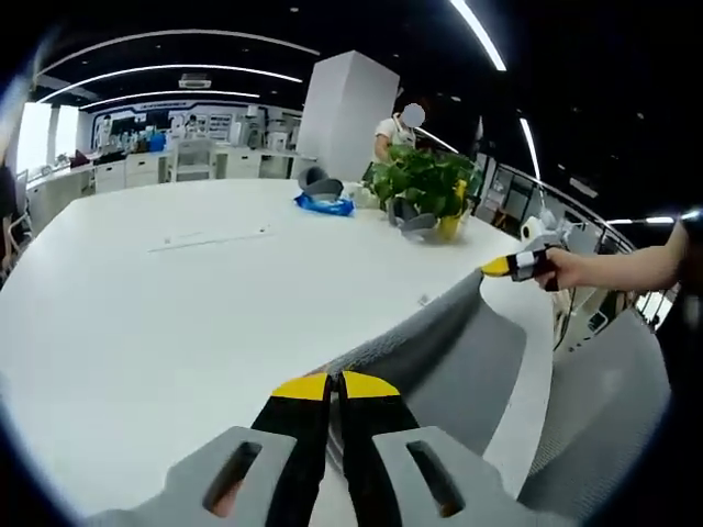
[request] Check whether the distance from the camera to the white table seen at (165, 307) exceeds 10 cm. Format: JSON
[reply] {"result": true}
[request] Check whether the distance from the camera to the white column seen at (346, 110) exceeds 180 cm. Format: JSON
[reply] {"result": true}
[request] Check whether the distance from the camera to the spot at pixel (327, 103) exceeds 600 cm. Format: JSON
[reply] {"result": false}
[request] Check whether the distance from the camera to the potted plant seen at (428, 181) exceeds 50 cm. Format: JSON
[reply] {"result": true}
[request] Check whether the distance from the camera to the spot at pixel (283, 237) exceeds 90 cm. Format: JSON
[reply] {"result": false}
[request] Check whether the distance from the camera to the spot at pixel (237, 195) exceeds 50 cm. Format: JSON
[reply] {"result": true}
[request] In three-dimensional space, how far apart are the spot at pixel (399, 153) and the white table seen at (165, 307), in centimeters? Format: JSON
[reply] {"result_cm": 80.2}
